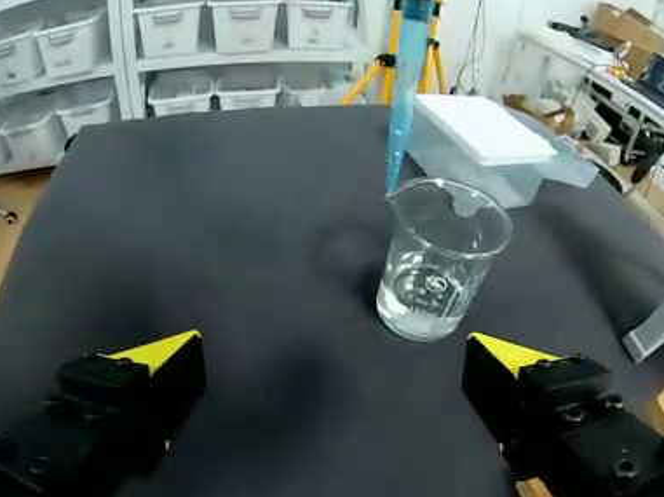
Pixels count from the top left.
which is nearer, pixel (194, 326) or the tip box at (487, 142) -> pixel (194, 326)
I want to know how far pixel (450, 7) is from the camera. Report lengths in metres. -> 1.831
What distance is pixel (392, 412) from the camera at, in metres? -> 0.187
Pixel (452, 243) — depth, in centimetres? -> 18.9
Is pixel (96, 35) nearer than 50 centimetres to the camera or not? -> No
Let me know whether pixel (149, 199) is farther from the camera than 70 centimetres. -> No
